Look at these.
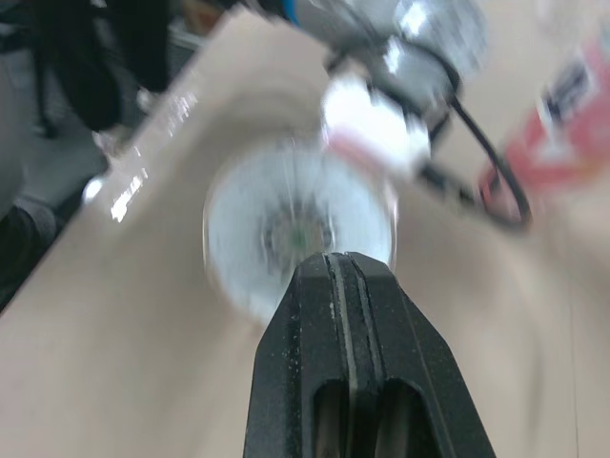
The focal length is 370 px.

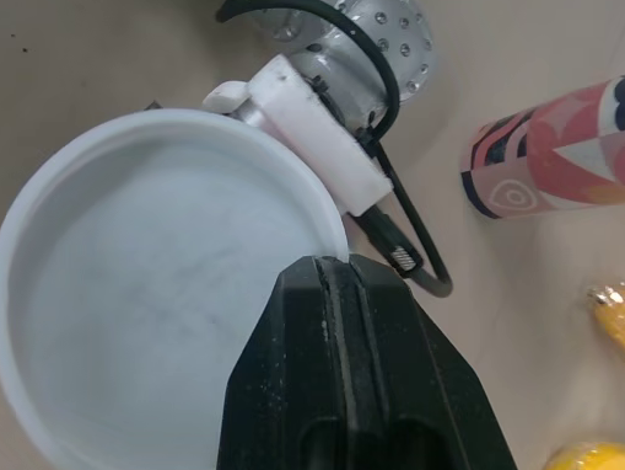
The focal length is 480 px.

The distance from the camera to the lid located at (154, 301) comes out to 0.10 m.
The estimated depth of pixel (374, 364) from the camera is 0.06 m.
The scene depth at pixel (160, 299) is 0.10 m.
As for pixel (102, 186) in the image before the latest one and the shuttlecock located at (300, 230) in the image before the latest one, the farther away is pixel (102, 186) in the image before the latest one.
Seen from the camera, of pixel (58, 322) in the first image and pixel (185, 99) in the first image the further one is pixel (185, 99) in the first image.
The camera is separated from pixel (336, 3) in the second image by 0.19 m.
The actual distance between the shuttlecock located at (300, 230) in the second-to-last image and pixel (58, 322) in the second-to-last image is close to 0.17 m.
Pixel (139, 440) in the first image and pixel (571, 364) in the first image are 0.28 m apart.
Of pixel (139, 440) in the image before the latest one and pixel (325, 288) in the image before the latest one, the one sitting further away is pixel (139, 440) in the image before the latest one.
